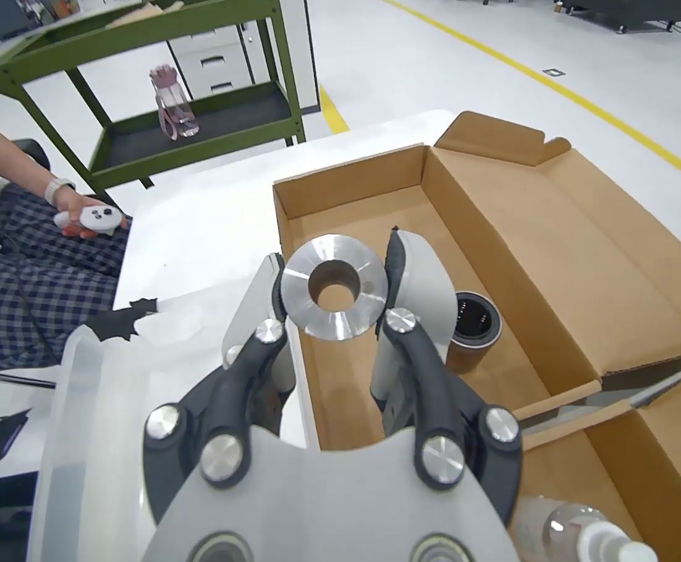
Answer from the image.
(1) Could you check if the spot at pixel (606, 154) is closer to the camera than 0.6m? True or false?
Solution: false
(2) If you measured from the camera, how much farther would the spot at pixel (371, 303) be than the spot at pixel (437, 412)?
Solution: Close to 0.04m.
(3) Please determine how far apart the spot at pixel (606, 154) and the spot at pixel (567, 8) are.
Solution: The distance is about 2.68m.
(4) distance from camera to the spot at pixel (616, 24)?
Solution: Around 2.25m.
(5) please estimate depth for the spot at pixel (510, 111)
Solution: About 1.60m.
